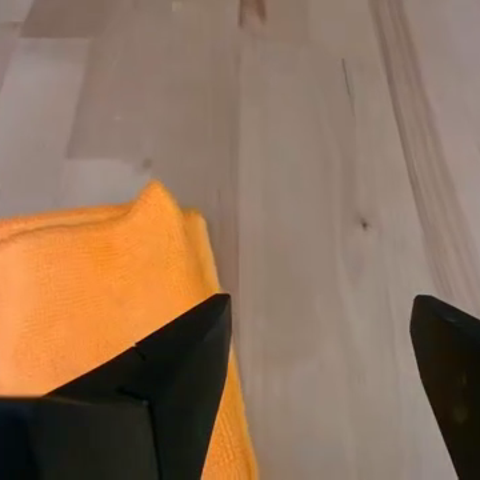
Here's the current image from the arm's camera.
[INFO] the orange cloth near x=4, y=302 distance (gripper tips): 0.162 m
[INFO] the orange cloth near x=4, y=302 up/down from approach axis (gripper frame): 0.036 m down
